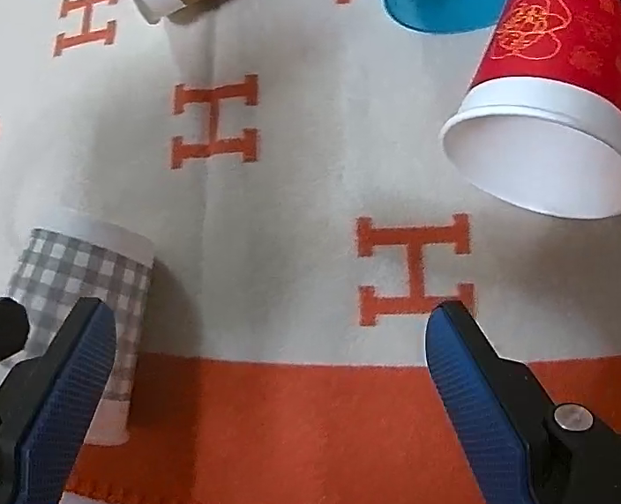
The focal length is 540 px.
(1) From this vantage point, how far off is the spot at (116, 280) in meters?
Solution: approximately 0.208 meters
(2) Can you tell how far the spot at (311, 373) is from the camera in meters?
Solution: approximately 0.222 meters
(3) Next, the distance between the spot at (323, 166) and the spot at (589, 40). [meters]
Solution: approximately 0.123 meters
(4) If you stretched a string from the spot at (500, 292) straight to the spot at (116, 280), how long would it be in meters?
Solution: approximately 0.153 meters
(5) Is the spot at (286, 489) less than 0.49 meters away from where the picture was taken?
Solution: yes
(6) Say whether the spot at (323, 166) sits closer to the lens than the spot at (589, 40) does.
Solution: no
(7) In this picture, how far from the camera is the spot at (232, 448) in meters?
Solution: approximately 0.226 meters
